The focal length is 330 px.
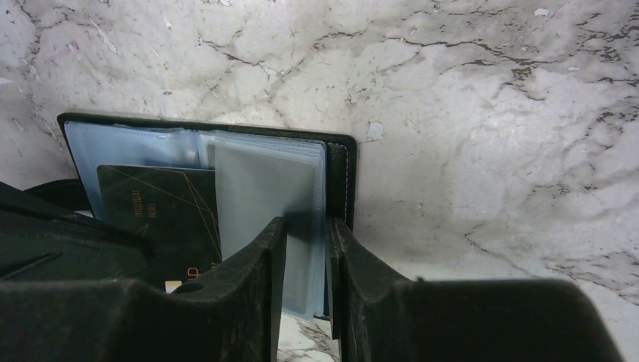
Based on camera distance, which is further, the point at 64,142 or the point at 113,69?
the point at 64,142

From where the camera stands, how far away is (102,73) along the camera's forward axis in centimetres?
15.6

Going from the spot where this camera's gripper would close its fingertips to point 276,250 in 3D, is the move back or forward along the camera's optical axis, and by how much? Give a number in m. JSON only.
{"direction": "back", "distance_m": 0.039}

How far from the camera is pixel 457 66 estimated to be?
4.40 inches

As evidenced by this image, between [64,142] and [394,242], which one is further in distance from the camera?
[64,142]

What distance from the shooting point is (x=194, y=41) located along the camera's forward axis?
135mm

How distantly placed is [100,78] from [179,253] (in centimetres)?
9.5

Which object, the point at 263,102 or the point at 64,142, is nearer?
the point at 263,102

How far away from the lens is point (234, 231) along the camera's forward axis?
0.164 meters

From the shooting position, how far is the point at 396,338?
3.6cm

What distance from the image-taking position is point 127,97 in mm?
158

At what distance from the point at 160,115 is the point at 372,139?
0.102 m

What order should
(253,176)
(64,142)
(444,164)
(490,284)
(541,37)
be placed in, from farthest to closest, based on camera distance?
(64,142) → (253,176) → (444,164) → (541,37) → (490,284)

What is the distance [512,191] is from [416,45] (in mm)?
66

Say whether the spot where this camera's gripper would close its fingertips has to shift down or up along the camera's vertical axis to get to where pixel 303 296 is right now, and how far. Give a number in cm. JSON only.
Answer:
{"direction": "down", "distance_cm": 4.0}

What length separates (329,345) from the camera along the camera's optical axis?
0.636 feet

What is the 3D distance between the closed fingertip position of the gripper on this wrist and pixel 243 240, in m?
0.038

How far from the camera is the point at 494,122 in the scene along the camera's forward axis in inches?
4.56

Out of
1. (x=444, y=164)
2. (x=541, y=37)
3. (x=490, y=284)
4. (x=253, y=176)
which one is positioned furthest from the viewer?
(x=253, y=176)

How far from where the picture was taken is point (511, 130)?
0.115 m

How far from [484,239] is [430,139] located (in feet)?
0.162

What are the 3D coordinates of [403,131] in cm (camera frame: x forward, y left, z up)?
(12.6, -3.2, 2.0)

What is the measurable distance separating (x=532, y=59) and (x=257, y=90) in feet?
0.330

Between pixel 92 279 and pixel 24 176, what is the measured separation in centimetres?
10.6

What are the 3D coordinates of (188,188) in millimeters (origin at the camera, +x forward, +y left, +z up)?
(157, 64, -3)

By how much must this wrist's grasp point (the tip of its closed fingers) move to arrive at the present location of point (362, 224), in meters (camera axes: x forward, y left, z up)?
(0.001, -0.025, -0.001)

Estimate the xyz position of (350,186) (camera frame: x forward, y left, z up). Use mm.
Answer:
(140, -12, -1)
